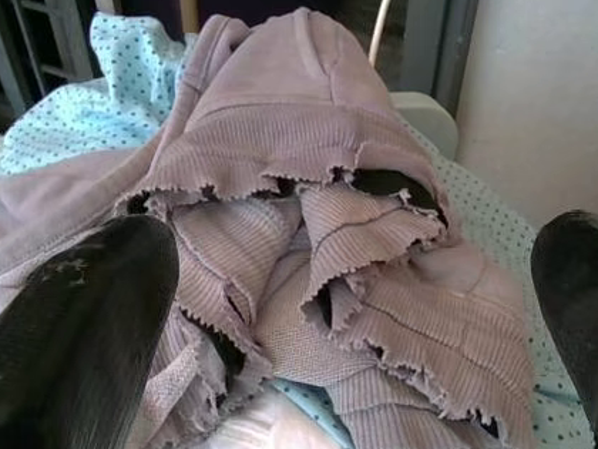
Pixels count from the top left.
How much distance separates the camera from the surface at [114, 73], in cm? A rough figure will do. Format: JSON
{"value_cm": 30}
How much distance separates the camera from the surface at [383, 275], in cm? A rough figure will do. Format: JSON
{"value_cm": 22}
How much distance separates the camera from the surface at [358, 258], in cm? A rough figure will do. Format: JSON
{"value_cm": 20}
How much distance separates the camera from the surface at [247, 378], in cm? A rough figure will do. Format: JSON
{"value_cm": 20}
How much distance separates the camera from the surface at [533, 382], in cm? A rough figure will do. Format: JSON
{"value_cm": 21}
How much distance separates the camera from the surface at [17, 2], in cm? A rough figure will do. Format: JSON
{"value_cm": 113}
